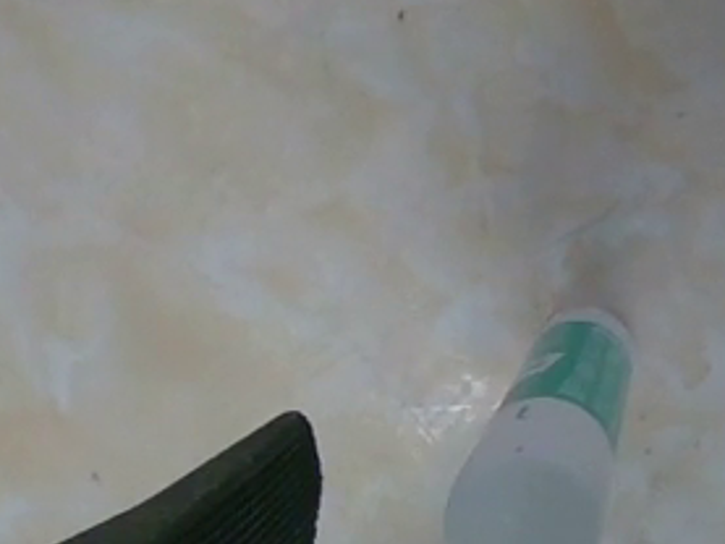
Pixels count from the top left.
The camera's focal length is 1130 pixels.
From the lens, the spot at pixel (297, 105) is about 8.7 in away.
From where the picture was taken, the spot at pixel (582, 375) is about 7.1 in away.
The spot at pixel (707, 440) has a depth from the camera of 8.3 in.
From the lens, the spot at pixel (208, 124) is about 8.9 in away.
Along the camera's viewing axis, the spot at pixel (338, 448) is 9.1 in out.
Between the spot at pixel (297, 105) and the spot at pixel (208, 124), the distance is 0.7 in.
The spot at pixel (192, 95) has a depth from the camera of 8.9 in.
The distance of the spot at pixel (707, 440) from the spot at pixel (192, 95) is about 4.7 in.
